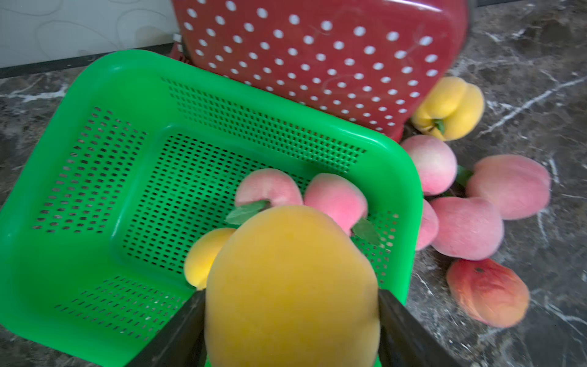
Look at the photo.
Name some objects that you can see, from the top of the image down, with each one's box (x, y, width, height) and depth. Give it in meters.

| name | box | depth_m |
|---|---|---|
| red polka dot box | [173, 0, 298, 141] | 0.168 |
| green plastic basket | [0, 50, 423, 316] | 0.287 |
| yellow bell pepper | [411, 77, 74, 64] | 0.265 |
| pink peach | [401, 135, 56, 60] | 0.247 |
| pink peach | [466, 155, 85, 65] | 0.246 |
| pink peach | [235, 169, 68, 38] | 0.221 |
| pink peach | [304, 173, 64, 62] | 0.223 |
| pink peach | [430, 197, 74, 63] | 0.234 |
| pink peach | [416, 200, 23, 50] | 0.233 |
| small yellow fruit | [184, 228, 52, 62] | 0.205 |
| pink peach | [447, 259, 83, 69] | 0.233 |

